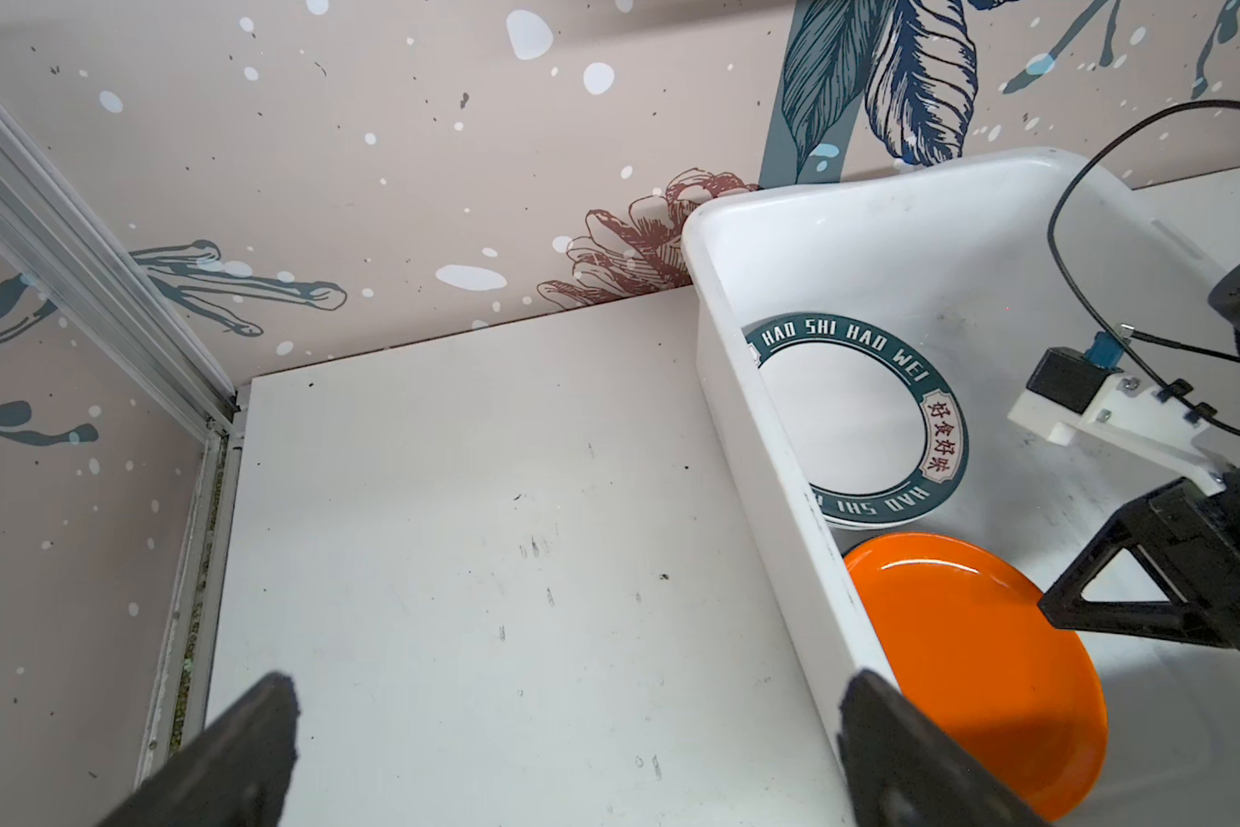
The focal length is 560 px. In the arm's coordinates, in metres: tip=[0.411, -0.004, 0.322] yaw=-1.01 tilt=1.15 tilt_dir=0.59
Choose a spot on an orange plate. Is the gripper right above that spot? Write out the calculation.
Orange plate: at (999, 677)
Where the gripper would land: (595, 816)
Error right in the image ≈ 0.251 m
Error up in the image ≈ 0.060 m
Image right, in the arm's axes = (cos(yaw), sin(yaw)) = (cos(-1.01), sin(-1.01)) = (0.532, -0.847)
Image up, in the arm's axes = (-sin(yaw), cos(yaw)) = (0.847, 0.532)
Move = error right × image right + error up × image up = 0.251 × (0.532, -0.847) + 0.060 × (0.847, 0.532) = (0.184, -0.181) m
New position = tip + move = (0.411, -0.004) + (0.184, -0.181) = (0.595, -0.185) m
Distance to move = √(0.184² + (-0.181)²) = 0.258 m
Lined up (within 0.02 m)? 0.258 ≥ 0.02, so no
